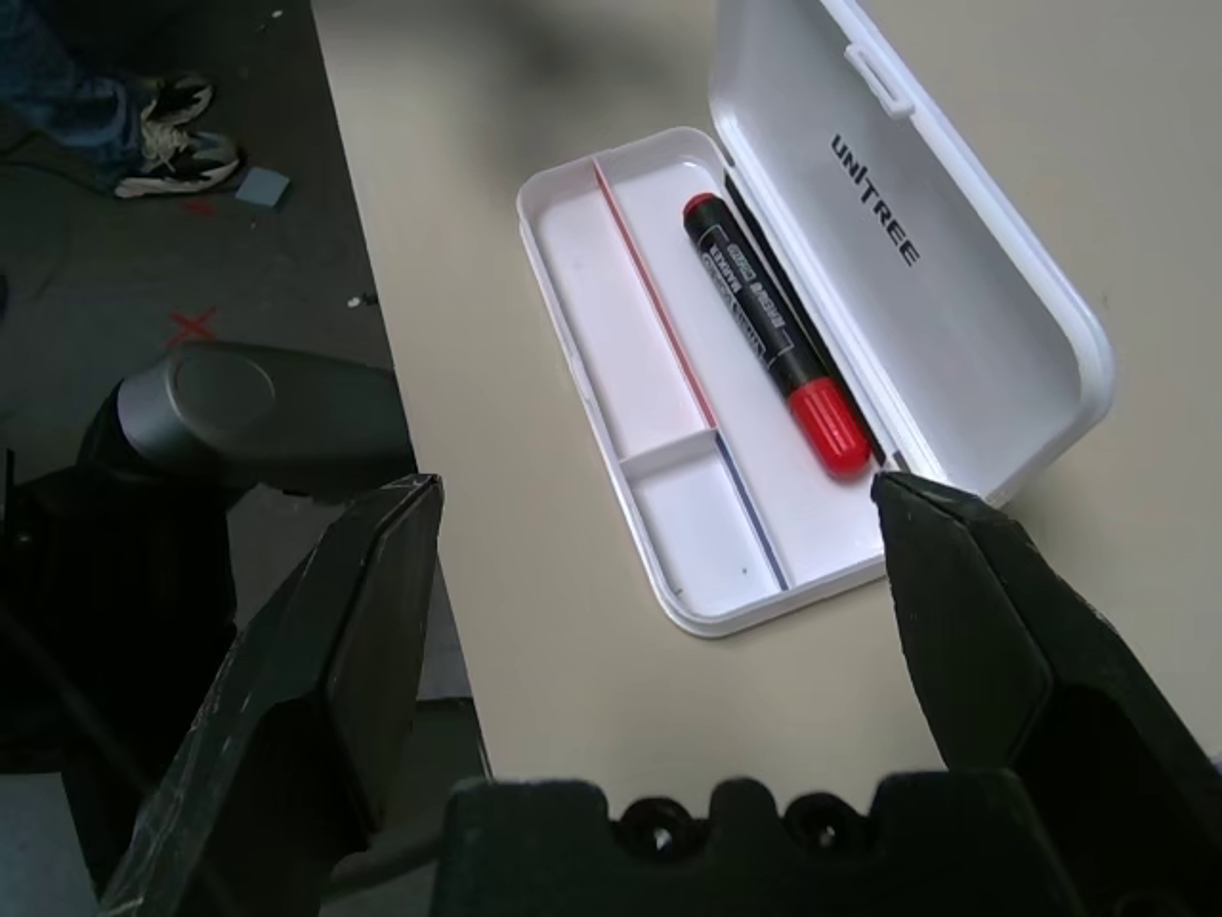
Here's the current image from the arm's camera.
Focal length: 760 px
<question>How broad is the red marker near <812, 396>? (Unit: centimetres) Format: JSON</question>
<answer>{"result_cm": 1.7}</answer>
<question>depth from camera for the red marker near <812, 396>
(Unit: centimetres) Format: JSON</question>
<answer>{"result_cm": 25.4}</answer>
